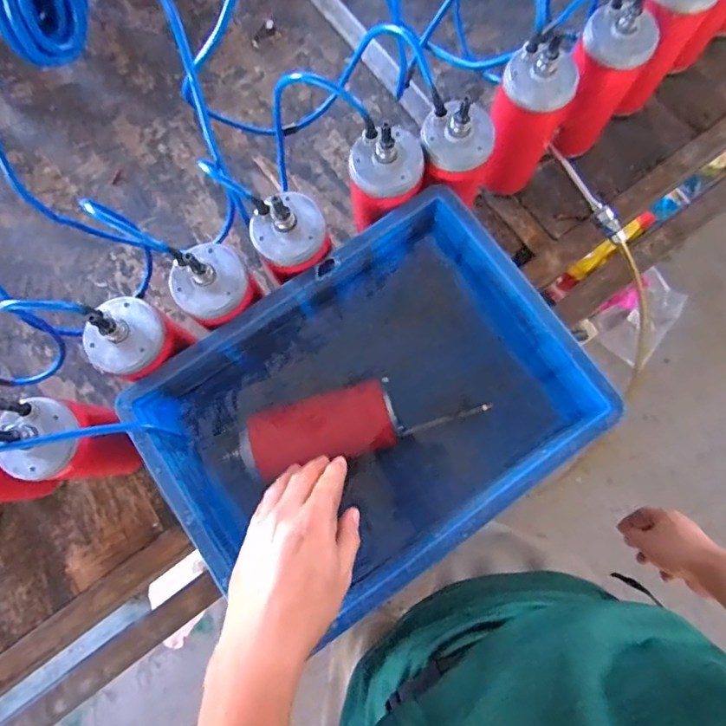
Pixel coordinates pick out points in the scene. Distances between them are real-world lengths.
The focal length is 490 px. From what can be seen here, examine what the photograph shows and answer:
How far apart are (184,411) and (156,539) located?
185 millimetres

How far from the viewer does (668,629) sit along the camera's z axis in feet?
1.24

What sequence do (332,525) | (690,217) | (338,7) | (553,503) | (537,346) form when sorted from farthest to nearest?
(553,503) → (338,7) → (690,217) → (537,346) → (332,525)

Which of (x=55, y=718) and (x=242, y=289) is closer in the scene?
(x=242, y=289)

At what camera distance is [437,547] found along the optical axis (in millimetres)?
438

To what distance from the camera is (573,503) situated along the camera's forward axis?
129.1cm

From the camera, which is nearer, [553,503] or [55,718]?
[55,718]

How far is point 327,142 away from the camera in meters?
0.67

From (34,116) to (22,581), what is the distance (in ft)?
2.01

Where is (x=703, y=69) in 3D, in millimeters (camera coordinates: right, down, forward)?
(472, -406, 678)

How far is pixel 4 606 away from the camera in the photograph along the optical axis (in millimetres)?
562

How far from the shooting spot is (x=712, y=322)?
4.458 feet

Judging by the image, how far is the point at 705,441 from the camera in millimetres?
1301

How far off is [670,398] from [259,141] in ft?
4.09

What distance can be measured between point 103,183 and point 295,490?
0.53 m

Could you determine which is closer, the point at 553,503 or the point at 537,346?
the point at 537,346

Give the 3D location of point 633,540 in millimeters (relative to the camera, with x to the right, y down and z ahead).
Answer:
(351, 229, 635)

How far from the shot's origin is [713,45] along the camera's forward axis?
2.214 feet

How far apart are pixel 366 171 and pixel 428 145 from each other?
69 mm

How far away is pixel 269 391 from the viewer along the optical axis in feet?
1.71

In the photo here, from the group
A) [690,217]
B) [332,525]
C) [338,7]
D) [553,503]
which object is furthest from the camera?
[553,503]

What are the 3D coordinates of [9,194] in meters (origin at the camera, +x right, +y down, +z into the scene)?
(-0.475, -0.227, 0.659)

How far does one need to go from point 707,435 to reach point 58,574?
1.47m
